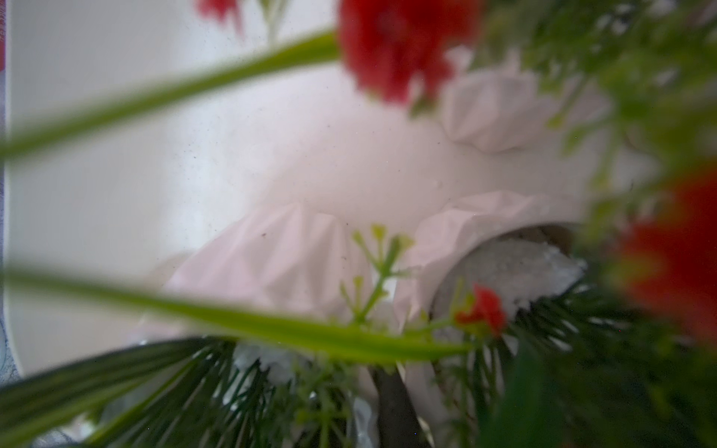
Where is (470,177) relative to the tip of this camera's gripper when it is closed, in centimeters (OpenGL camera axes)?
(6.1, 7.2, -4.4)

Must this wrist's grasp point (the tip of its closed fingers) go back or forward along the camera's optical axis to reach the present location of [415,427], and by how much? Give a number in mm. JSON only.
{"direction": "back", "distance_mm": 35}

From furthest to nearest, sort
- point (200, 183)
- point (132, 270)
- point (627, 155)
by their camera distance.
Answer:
1. point (132, 270)
2. point (200, 183)
3. point (627, 155)

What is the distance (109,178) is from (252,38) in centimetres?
14.7

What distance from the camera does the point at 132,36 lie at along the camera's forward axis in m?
0.177

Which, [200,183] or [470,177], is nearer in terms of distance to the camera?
[470,177]

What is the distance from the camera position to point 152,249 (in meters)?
0.186

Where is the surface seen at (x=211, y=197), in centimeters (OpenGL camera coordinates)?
(-9.9, 1.4, -17.0)

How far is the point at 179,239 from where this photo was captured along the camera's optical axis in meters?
0.178

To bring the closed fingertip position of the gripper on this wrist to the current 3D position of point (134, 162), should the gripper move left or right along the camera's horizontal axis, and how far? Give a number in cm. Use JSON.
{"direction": "left", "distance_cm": 16.5}

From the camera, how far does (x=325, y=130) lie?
0.152m

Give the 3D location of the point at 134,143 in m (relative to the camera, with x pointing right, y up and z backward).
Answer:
(-0.163, 0.052, -0.183)

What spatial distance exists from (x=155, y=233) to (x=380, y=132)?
6.92 inches

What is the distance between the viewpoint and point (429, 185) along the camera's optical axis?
0.471 feet

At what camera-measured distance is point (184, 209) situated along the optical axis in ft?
0.575

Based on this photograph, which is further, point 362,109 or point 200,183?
point 200,183

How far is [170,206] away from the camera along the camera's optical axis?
179 mm

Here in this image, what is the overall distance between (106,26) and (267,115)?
144mm

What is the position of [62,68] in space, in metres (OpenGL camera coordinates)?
(-0.226, 0.107, -0.191)

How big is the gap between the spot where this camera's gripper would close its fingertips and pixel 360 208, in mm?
80

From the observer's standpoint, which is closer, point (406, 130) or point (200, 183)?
point (406, 130)

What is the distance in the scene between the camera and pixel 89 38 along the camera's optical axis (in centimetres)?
18.4

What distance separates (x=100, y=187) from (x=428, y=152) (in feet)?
0.794

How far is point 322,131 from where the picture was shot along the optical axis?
15.2 centimetres

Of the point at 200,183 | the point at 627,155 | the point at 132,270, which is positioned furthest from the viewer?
the point at 132,270

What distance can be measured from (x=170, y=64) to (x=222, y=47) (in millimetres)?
44
